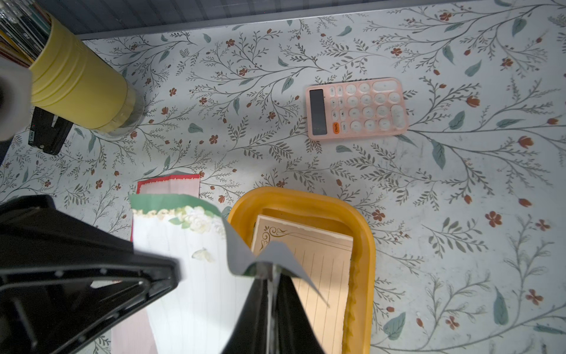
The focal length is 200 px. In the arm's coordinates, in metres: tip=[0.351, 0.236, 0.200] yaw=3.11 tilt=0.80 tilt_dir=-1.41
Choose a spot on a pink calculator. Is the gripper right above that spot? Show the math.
Pink calculator: at (357, 108)
Spot straight below the gripper: (302, 261)
Gap right in the image ≈ 0.091 m
Gap up in the image ≈ 0.202 m
Image right, in the arm's axes = (cos(yaw), sin(yaw)) = (cos(3.11), sin(3.11)) = (-1.000, 0.032)
Image up, in the arm's axes = (-sin(yaw), cos(yaw)) = (-0.032, -1.000)
Move = gap right · image right + gap up · image up = 0.091 · (-1.000, 0.032) + 0.202 · (-0.032, -1.000) = (-0.097, -0.199) m
New position = tip + move = (0.351, 0.236) + (-0.097, -0.199) = (0.254, 0.037) m
Length of the move = √((-0.097)² + (-0.199)²) = 0.221 m
Lined up (within 0.02 m)? 0.221 ≥ 0.02, so no
